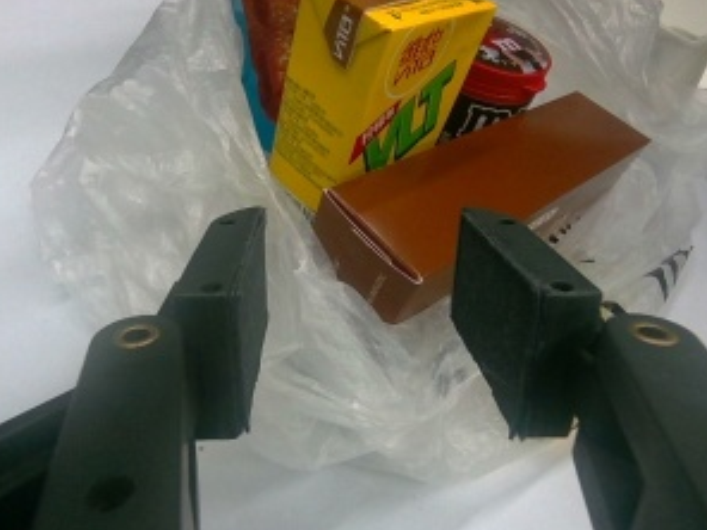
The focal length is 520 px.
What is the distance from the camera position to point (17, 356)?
17.1cm

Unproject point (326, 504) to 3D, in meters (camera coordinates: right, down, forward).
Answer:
(-0.009, 0.077, 0.166)

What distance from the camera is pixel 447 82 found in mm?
210

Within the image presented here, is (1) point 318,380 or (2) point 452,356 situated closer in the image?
(1) point 318,380

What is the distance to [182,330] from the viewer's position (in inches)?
3.10

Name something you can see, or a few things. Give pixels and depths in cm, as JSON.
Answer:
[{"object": "brown box", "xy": [488, 194], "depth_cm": 20.6}, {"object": "carton", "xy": [383, 87], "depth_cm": 17.8}]

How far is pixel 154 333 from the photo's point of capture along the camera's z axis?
7.5cm

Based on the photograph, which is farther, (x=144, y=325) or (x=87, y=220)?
(x=87, y=220)

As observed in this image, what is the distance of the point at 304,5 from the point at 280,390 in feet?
0.41

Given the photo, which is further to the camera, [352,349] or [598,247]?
[598,247]

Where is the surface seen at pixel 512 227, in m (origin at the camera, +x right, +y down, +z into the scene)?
(0.030, -0.007, 0.100)

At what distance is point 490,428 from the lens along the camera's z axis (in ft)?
0.58

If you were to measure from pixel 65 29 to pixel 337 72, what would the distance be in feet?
0.76

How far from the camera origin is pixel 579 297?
0.08m

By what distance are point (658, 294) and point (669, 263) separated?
2.2 centimetres

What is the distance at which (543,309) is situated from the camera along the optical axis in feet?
0.26

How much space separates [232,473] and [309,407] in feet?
0.15

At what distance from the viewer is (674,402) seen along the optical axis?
62 mm
